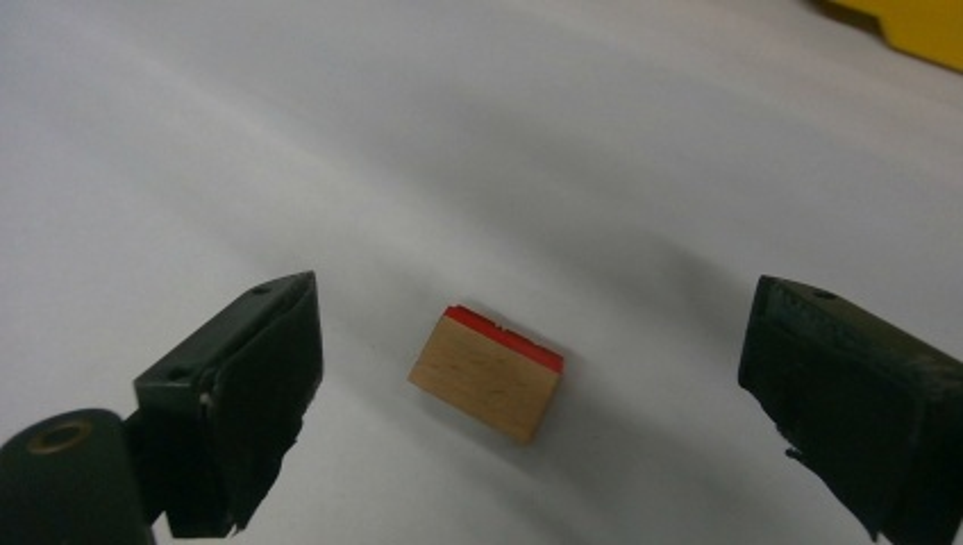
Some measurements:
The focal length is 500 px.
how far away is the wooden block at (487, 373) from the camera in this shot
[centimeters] 13.0 centimeters.
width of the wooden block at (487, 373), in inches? I'd say 1.0 inches.
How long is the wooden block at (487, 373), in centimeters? That's around 3.6 centimeters.
